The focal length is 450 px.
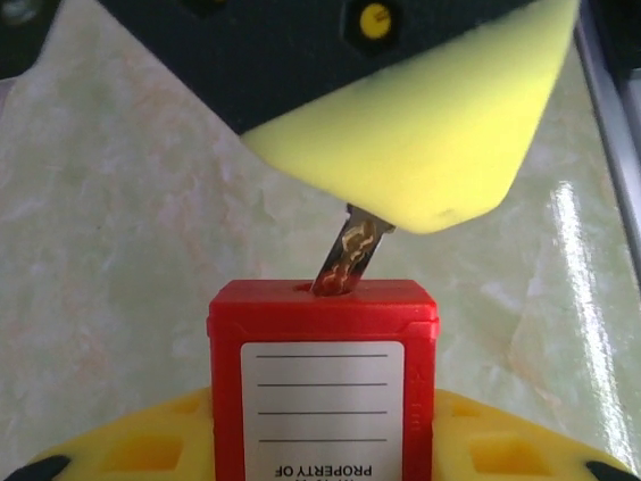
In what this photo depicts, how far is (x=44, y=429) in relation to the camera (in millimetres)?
299

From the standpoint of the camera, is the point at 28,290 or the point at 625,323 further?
the point at 28,290

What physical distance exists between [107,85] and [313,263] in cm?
24.1

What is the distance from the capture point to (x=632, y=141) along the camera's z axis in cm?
27.0

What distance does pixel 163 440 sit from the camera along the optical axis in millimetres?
69

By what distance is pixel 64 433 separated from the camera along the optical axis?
0.29 metres

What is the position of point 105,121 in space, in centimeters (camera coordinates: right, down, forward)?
(-17.6, -9.8, 36.3)

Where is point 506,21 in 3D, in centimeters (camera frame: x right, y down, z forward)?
(1.8, -2.1, 4.2)

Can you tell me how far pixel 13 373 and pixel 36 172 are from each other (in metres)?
0.16

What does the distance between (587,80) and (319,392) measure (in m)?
0.30

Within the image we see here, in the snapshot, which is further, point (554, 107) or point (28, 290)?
point (28, 290)

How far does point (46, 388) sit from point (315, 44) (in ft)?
1.14

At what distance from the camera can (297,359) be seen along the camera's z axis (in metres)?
0.07

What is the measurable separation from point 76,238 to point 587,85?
375 mm

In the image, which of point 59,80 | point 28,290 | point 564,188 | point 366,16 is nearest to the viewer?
point 366,16

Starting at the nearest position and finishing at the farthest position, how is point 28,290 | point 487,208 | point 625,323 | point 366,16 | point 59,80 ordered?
point 366,16 → point 487,208 → point 625,323 → point 28,290 → point 59,80

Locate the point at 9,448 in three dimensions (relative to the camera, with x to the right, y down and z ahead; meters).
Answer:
(-0.213, 0.142, 0.301)

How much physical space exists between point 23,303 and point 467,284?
0.32m

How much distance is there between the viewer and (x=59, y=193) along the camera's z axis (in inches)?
13.86

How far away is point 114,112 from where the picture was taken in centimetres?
36.3

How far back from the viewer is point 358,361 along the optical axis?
0.237ft

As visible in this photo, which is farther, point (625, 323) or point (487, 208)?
point (625, 323)

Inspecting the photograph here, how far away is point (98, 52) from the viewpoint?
38.6 cm
